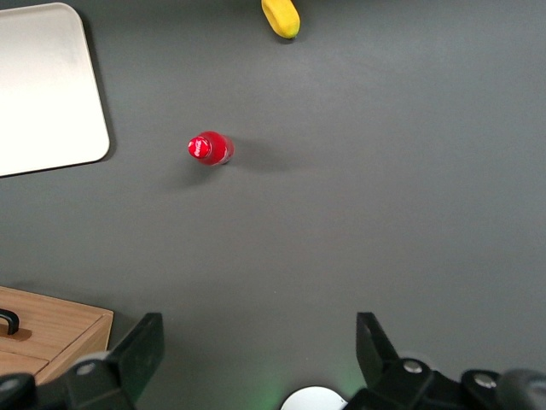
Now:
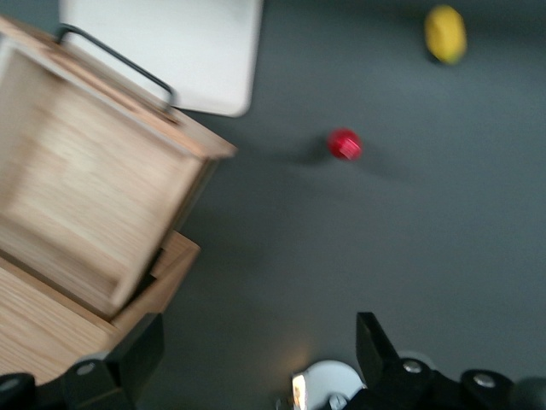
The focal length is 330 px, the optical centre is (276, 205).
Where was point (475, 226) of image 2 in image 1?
[391, 189]
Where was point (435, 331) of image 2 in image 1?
[398, 313]
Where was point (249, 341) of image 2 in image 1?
[207, 398]
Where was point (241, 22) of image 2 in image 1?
[74, 62]
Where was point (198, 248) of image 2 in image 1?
[111, 313]
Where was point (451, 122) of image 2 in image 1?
[324, 94]
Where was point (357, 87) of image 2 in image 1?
[216, 90]
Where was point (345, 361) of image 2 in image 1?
[318, 382]
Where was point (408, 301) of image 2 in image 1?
[357, 292]
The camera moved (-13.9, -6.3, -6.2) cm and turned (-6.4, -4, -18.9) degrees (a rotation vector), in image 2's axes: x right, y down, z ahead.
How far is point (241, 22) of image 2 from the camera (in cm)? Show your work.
Same point in image 1: (74, 62)
Lens distortion: small
Without the rotation = (74, 62) rotated by (6.4, 4, 18.9) degrees = (156, -35)
Shift in x = 156 − 241 = -85 px
Pixels from centre = 156 − 276 = -120 px
Depth = (focal length × move right − pixels from centre × move ahead) ÷ shift = (330 × (-13.9) − (-120) × (-6.2)) ÷ (-85) = (-4587 − 744) ÷ (-85) = -5331 ÷ (-85) = 62.7 cm
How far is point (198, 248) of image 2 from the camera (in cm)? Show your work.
Same point in image 1: (111, 313)
Lens distortion: small
Without the rotation = (111, 313) rotated by (6.4, 4, 18.9) degrees = (123, 219)
Shift in x = 123 − 198 = -75 px
Pixels from centre = 123 − 276 = -153 px
Depth = (focal length × move right − pixels from centre × move ahead) ÷ shift = (330 × (-13.9) − (-153) × (-6.2)) ÷ (-75) = (-4587 − 948.6) ÷ (-75) = -5535.6 ÷ (-75) = 73.8 cm
